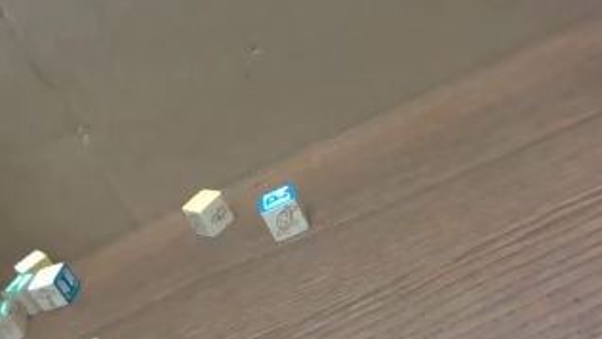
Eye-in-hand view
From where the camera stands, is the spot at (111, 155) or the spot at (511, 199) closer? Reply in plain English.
Of the spot at (111, 155) and the spot at (511, 199), the one in front from the camera's view is the spot at (511, 199).
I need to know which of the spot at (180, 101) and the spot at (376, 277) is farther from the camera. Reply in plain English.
From the camera's viewpoint, the farther of the spot at (180, 101) and the spot at (376, 277) is the spot at (180, 101).
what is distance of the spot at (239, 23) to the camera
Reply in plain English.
Looking through the camera, the spot at (239, 23) is about 58.2 cm away.
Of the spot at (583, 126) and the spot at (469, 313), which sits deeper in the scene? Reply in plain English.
Comparing the spot at (469, 313) and the spot at (583, 126), the more distant object is the spot at (583, 126).
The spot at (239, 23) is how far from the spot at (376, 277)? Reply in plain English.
The spot at (376, 277) and the spot at (239, 23) sit about 28.9 cm from each other.
